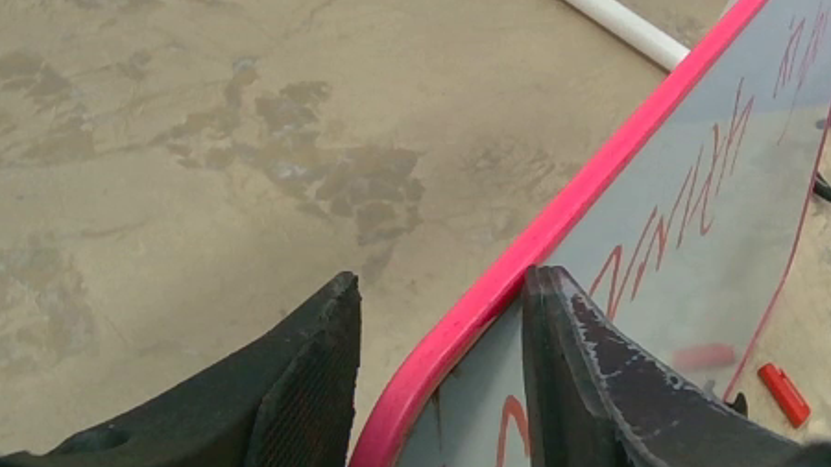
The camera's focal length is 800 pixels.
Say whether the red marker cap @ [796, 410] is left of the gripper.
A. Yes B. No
B

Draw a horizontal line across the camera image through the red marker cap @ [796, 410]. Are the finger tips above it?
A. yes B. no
A

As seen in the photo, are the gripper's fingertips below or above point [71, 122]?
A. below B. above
A

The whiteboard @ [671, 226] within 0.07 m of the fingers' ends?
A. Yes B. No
B

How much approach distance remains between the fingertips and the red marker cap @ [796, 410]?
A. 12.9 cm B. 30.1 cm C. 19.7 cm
A

